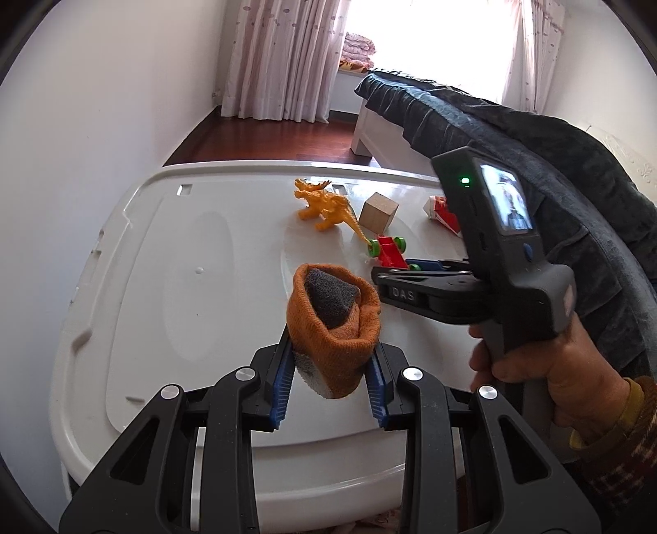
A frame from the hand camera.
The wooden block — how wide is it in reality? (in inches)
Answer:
1.5
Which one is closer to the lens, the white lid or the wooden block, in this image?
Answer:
white lid
